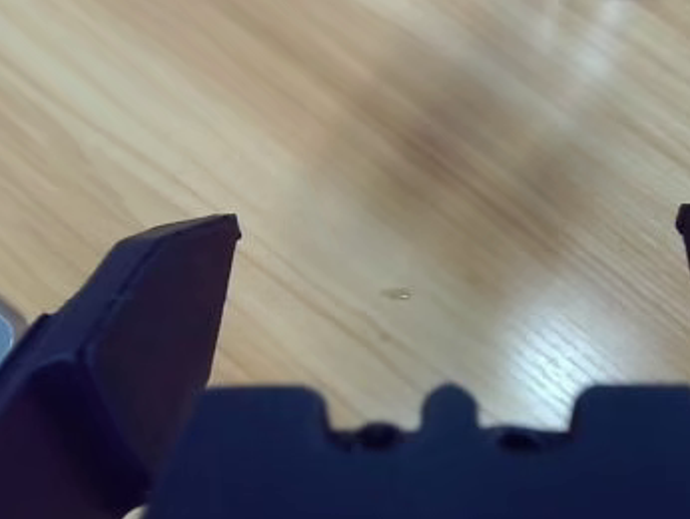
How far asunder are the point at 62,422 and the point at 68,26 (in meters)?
0.28

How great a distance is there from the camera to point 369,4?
0.890 ft

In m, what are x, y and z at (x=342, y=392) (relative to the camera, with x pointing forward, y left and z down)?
(0.276, 0.001, 0.061)

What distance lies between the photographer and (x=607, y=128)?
0.807 feet

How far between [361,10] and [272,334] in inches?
6.08

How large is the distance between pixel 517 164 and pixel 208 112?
146 millimetres

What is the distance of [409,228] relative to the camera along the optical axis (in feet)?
0.88

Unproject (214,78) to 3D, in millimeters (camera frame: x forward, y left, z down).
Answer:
(290, 60, -84)

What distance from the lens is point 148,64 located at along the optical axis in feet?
0.97

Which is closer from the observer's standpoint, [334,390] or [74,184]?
[334,390]

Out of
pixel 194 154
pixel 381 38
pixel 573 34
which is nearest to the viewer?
pixel 573 34

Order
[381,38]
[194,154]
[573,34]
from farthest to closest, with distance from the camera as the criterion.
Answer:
1. [194,154]
2. [381,38]
3. [573,34]

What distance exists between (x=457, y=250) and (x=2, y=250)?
0.22 metres

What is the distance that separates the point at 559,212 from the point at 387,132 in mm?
86

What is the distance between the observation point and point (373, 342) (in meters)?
0.27

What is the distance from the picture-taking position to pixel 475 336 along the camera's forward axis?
0.857 ft

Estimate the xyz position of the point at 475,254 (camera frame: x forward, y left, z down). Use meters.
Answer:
(0.261, -0.058, -0.002)

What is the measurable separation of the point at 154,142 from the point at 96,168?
0.03m

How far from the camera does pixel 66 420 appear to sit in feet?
0.27

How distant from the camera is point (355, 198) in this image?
274 millimetres

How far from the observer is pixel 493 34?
25.8 centimetres

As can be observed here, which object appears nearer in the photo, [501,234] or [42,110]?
[501,234]
